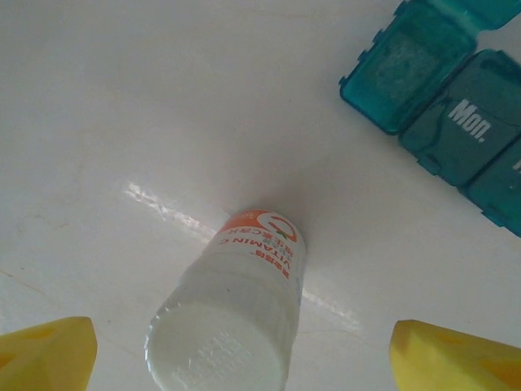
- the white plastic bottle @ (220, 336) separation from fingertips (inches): 0.3
